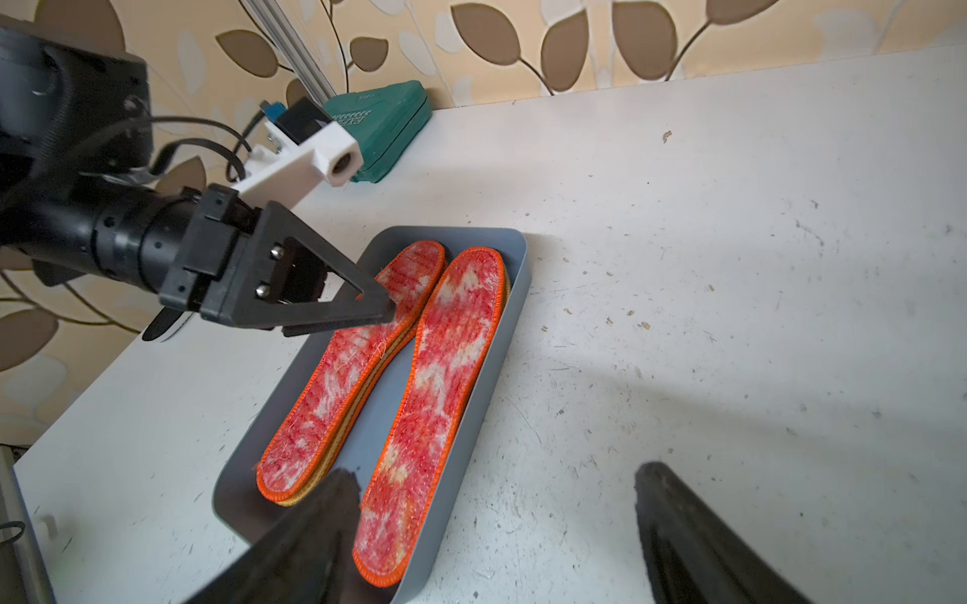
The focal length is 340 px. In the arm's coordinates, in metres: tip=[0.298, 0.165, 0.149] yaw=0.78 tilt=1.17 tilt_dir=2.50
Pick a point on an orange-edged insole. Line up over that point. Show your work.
Orange-edged insole: at (465, 307)
Spot straight below the gripper: (572, 543)
Gap right in the image ≈ -0.064 m
Gap up in the image ≈ 0.153 m
Image right, in the arm's axes = (cos(yaw), sin(yaw)) = (cos(0.78), sin(0.78)) = (0.711, 0.703)
Image up, in the arm's axes = (-sin(yaw), cos(yaw)) = (-0.703, 0.711)
Move = gap right * image right + gap up * image up = -0.064 * (0.711, 0.703) + 0.153 * (-0.703, 0.711) = (-0.153, 0.064) m
New position = tip + move = (0.298, 0.165) + (-0.153, 0.064) = (0.145, 0.229) m
Length of the move = sqrt((-0.153)^2 + 0.064^2) = 0.166 m
Lined up to begin with (within 0.02 m)? 0.166 >= 0.02, so no
